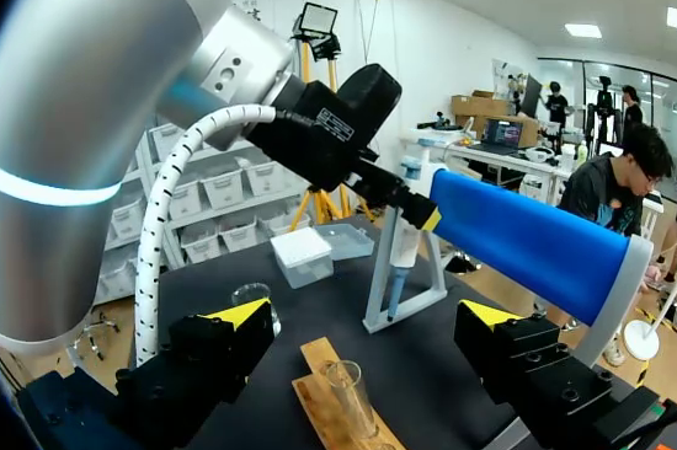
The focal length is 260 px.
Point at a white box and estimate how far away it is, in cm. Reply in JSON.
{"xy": [302, 251], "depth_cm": 52.6}
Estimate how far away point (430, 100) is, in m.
2.893
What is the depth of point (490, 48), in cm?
317.6
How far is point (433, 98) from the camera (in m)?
2.915
